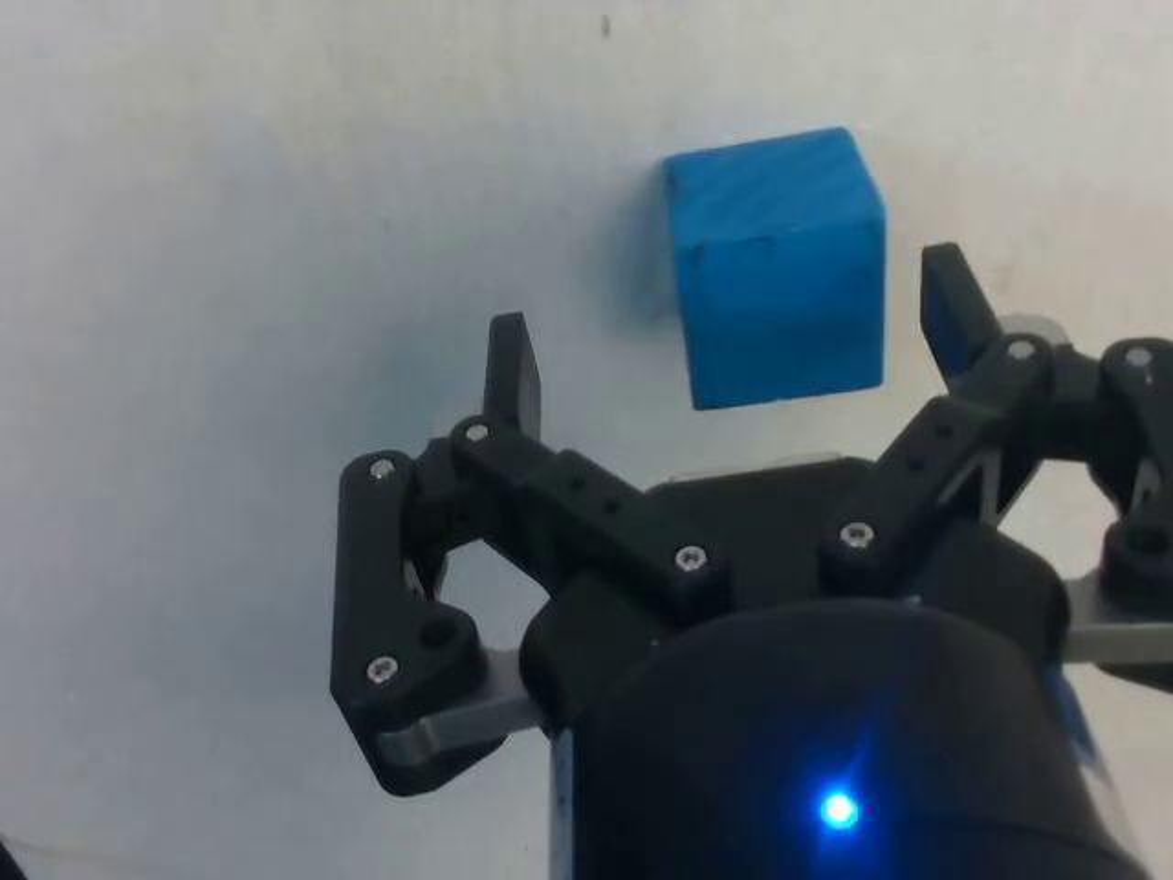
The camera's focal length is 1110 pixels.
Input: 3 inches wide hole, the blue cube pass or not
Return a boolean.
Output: True
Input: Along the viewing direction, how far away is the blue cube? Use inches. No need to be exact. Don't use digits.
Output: Ten inches
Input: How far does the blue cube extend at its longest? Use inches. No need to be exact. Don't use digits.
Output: Three inches
